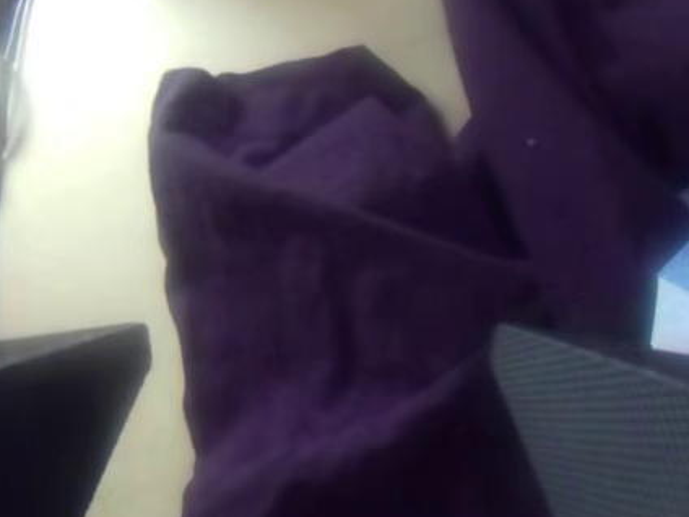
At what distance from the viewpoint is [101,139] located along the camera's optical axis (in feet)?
0.844

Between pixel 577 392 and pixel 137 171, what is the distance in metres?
0.224

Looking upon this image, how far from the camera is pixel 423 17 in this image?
0.237 metres

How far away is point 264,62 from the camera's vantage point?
24.7cm

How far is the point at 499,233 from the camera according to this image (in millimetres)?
190

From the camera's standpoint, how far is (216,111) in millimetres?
220

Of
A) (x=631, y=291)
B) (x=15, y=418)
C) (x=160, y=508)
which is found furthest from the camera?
(x=160, y=508)

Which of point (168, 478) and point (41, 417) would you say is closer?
point (41, 417)

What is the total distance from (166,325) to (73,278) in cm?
5.7

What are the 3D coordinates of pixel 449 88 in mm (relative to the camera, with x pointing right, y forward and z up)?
(45, 228, 72)

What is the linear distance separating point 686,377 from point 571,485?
3.4 cm

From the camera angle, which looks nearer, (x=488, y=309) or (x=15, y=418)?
(x=15, y=418)

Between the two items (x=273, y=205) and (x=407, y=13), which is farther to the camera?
(x=407, y=13)

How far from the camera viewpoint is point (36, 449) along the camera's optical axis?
0.217 ft

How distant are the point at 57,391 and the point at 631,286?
17.5 cm

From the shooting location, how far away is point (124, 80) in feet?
0.859

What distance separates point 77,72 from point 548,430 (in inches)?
11.33

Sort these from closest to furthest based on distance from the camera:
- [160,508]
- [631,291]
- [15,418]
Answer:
[15,418]
[631,291]
[160,508]

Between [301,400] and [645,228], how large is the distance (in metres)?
0.135

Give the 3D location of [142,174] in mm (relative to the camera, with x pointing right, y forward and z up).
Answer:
(-95, 248, 38)

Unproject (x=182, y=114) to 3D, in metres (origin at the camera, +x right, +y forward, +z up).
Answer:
(-0.066, 0.216, 0.058)

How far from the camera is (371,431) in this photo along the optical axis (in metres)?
0.177

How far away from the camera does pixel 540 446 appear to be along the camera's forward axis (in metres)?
0.094
